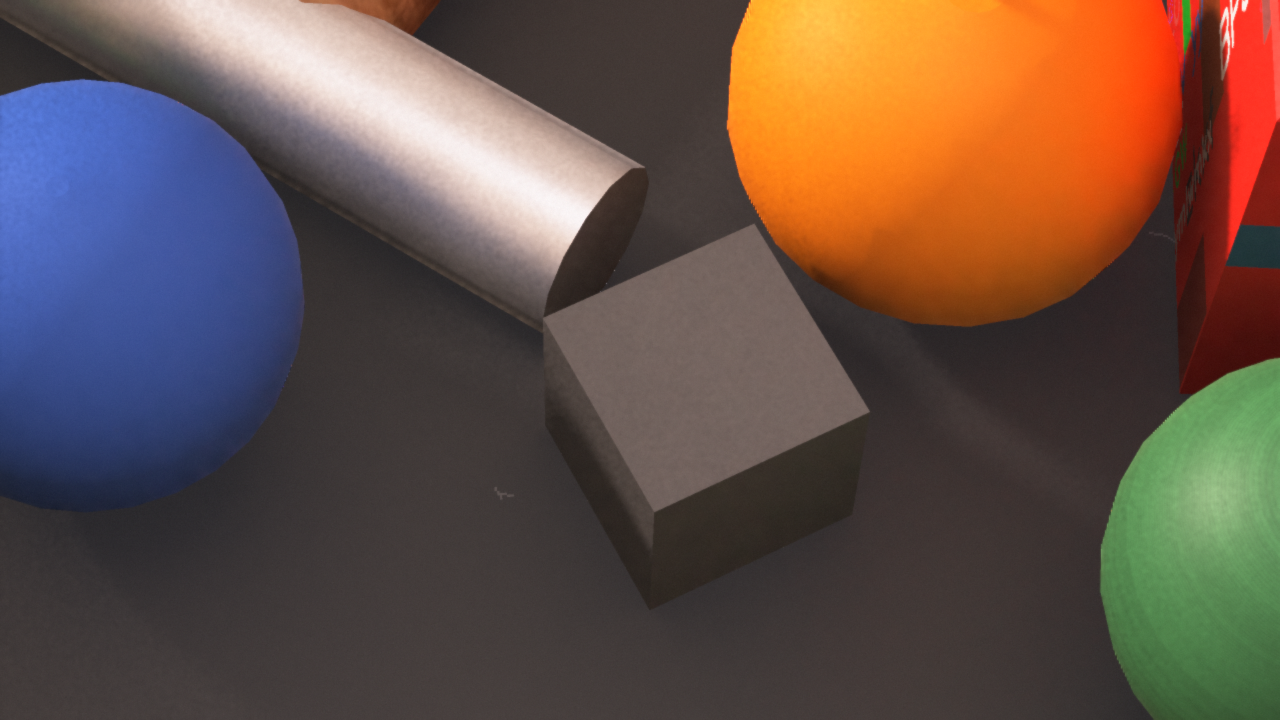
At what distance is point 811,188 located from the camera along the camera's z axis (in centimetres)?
43.0

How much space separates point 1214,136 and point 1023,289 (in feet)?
0.112

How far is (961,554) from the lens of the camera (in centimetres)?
44.9

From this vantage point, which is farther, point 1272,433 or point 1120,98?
point 1120,98

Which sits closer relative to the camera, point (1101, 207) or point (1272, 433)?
point (1272, 433)

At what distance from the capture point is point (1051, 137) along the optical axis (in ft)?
1.384

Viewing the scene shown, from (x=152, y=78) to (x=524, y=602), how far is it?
0.091m

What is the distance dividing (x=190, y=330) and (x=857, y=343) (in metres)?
0.102

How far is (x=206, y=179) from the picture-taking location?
0.417 metres

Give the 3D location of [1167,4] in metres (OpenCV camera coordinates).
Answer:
(0.079, -0.053, 0.490)

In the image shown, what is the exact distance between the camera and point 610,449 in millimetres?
425

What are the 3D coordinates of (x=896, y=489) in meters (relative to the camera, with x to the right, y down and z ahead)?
(0.035, 0.018, 0.454)

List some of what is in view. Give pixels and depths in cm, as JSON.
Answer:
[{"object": "block", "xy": [703, 415], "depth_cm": 42.3}]

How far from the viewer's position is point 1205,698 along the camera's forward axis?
0.401 meters

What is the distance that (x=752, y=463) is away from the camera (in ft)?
1.379

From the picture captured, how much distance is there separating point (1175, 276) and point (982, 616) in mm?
61

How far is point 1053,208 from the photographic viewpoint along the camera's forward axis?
1.396ft
